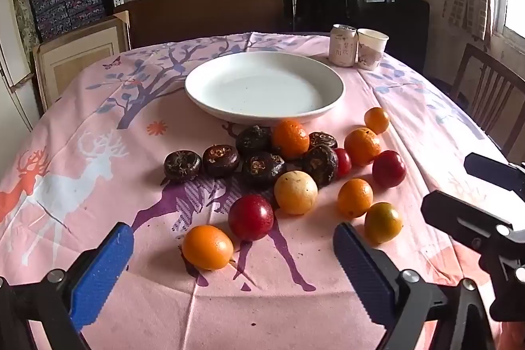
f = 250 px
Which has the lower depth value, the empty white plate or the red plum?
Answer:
the red plum
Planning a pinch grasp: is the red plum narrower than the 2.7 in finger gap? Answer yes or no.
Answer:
yes
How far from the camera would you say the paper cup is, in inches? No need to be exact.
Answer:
17 in
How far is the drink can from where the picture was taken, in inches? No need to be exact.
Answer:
18 in
